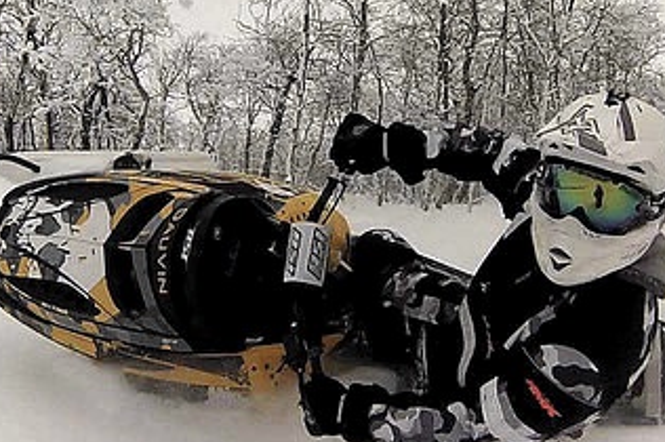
distance camera to the mirrored goggle lens at <596, 201> (meters):
2.34
3D distance between the snowmobile at <198, 272> and the mirrored goggle lens at <596, 201> (meters):
0.76
direct distance the rider at <516, 299>–the black glove at <379, 148> (meters):
0.39
depth reading for the black glove at <379, 148> (meters):
2.71
closest between the rider at <516, 299> and point <102, 9>:
rider at <516, 299>
range point <280, 118> to the white helmet at <600, 186> (meters):
1.00
more remote of the white helmet at <600, 186> and the snowmobile at <198, 272>:
snowmobile
